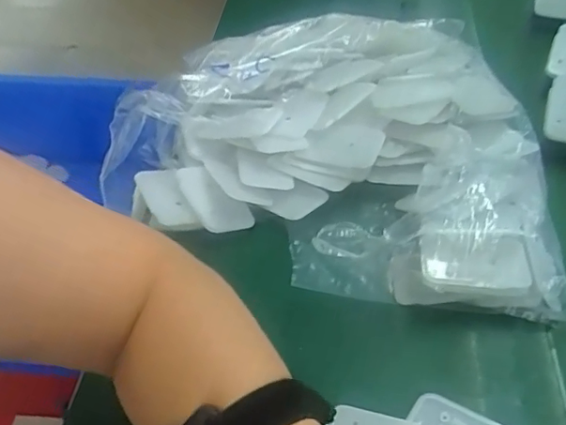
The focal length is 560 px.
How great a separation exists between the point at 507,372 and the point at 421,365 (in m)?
0.05

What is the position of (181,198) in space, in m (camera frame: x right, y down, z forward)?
(-0.076, -0.010, 0.428)

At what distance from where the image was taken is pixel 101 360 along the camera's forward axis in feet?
0.86

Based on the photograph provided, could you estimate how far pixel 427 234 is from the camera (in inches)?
14.35

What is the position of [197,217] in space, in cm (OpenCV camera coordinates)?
(-6.4, 0.4, 42.7)

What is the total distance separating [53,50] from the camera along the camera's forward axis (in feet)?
6.12

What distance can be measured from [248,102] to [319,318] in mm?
193

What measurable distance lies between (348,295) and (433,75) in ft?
0.67

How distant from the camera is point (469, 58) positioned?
0.48 metres

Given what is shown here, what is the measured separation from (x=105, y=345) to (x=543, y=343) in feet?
0.84

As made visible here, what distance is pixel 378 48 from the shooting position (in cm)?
49.3

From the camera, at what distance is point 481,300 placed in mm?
351

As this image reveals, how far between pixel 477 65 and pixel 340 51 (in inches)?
4.62

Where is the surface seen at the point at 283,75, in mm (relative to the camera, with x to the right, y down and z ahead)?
(1, -114, 472)

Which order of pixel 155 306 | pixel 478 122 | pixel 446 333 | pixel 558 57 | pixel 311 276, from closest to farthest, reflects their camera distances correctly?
pixel 155 306
pixel 446 333
pixel 311 276
pixel 478 122
pixel 558 57

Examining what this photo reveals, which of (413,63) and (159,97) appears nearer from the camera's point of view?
(159,97)

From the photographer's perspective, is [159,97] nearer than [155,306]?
No

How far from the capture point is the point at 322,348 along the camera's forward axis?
1.238 feet

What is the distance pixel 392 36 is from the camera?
49.5 cm

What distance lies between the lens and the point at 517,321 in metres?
0.35

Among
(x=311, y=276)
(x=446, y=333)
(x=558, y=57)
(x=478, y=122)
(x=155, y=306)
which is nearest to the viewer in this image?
(x=155, y=306)

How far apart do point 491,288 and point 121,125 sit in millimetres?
289

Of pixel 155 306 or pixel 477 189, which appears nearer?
pixel 155 306
